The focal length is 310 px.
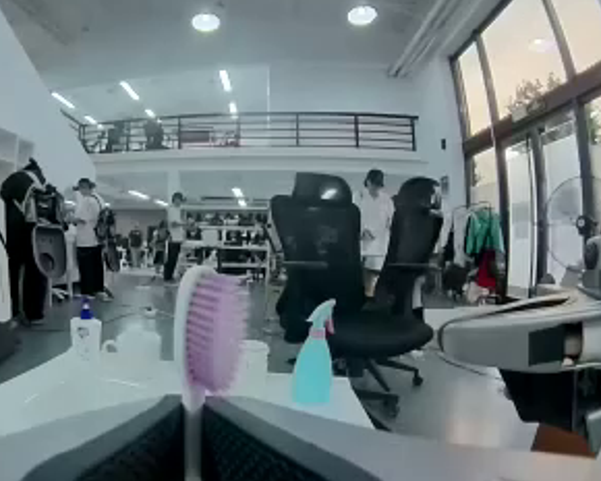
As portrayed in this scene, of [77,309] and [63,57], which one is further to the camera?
[63,57]

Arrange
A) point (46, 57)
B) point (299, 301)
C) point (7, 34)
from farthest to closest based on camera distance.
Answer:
point (46, 57) → point (7, 34) → point (299, 301)

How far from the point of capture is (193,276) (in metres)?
0.089

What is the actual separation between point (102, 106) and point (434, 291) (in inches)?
308.85

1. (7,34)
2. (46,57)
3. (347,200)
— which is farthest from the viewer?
(46,57)

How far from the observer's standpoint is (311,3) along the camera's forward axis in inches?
202.96

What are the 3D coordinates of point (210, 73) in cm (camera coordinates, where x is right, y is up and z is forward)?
(-170.9, 358.5, 604.0)

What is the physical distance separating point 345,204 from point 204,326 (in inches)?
64.63

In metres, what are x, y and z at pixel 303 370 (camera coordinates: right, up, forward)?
(0.016, -0.256, 0.615)

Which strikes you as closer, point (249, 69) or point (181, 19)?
point (181, 19)

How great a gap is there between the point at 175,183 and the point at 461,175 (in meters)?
5.267

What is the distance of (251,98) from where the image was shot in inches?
258.86

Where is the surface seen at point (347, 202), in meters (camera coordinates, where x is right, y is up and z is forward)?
(0.244, 0.197, 1.696)

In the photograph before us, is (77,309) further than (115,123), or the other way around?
(115,123)

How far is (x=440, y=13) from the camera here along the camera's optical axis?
460.6 cm

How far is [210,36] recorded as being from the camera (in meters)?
5.415

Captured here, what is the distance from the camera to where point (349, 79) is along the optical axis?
6.359 m

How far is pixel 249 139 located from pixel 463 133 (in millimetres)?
3963

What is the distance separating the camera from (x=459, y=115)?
219.84 inches

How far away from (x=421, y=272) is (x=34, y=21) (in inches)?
299.08

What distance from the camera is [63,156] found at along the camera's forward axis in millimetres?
3286

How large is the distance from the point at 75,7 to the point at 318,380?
7256 mm

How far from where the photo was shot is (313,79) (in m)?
6.338
